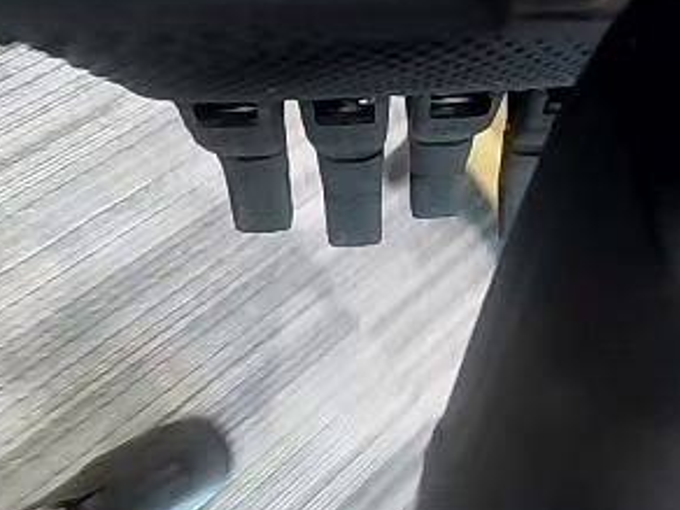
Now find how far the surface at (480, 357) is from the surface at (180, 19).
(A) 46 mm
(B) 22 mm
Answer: (A) 46 mm
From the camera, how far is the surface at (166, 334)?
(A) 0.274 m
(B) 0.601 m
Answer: (B) 0.601 m
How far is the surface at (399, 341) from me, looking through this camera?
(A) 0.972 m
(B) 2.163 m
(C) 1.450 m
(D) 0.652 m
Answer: (D) 0.652 m
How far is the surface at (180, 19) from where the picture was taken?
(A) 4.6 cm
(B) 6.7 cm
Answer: (B) 6.7 cm
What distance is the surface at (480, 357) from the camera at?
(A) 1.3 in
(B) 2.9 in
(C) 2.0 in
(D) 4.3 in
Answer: (B) 2.9 in
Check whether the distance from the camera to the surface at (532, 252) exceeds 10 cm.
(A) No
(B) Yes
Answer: (A) No
